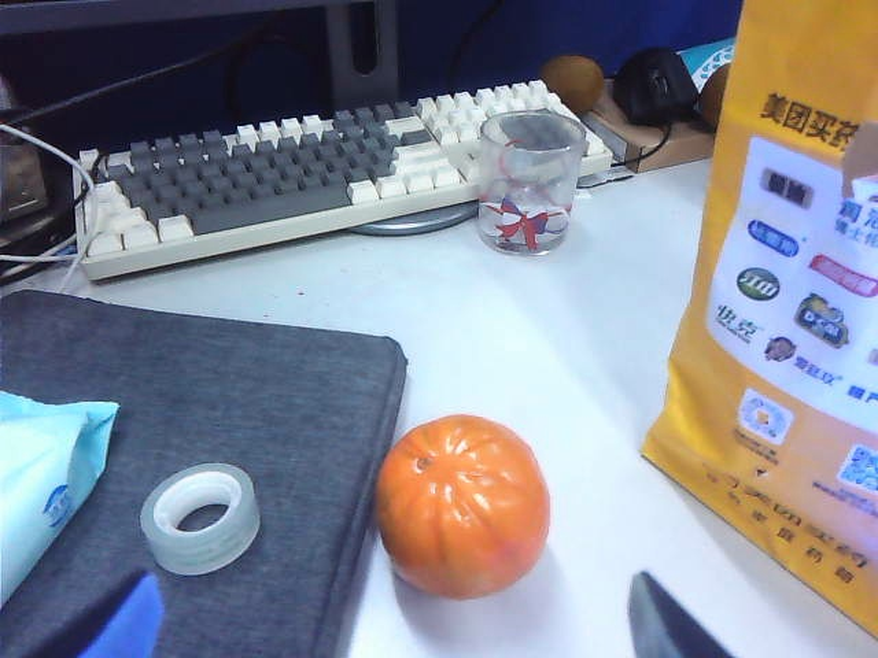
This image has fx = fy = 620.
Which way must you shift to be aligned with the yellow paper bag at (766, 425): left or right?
right
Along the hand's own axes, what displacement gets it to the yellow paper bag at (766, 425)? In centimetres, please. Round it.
right: 13 cm; down: 7 cm; forward: 14 cm
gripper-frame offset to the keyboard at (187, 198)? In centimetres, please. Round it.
left: 20 cm; down: 6 cm; forward: 40 cm
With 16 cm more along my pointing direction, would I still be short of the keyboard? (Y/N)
Y
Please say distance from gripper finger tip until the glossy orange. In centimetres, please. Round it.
16 cm
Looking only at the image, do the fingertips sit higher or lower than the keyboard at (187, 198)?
lower
